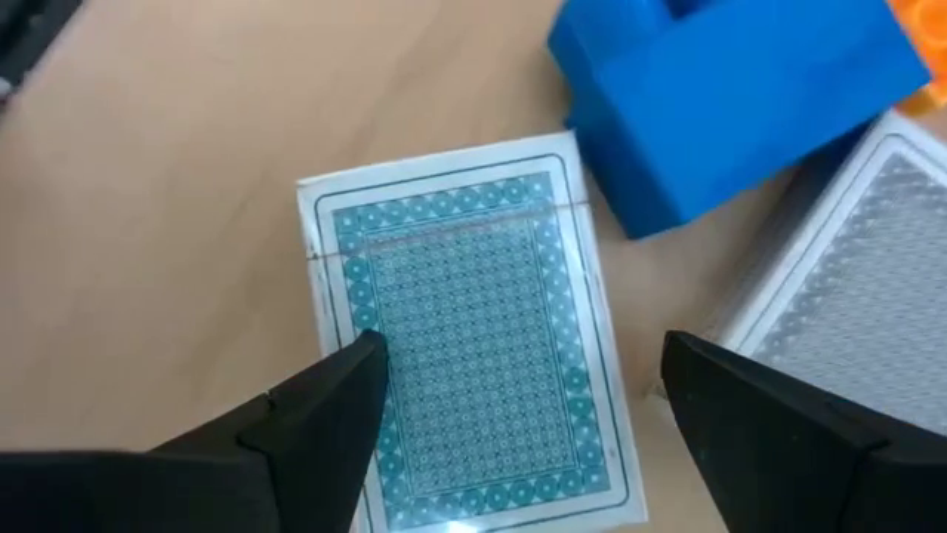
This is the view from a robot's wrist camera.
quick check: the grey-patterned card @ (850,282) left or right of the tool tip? right
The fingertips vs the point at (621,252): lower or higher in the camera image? lower
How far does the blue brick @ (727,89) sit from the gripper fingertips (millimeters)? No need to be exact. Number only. 71
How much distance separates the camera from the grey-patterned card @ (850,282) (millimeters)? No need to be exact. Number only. 119
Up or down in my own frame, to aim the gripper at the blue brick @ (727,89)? up
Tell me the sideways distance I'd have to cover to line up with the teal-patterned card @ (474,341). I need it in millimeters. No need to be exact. 11 left
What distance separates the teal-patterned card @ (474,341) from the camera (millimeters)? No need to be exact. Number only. 105
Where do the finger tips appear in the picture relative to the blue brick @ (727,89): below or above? below
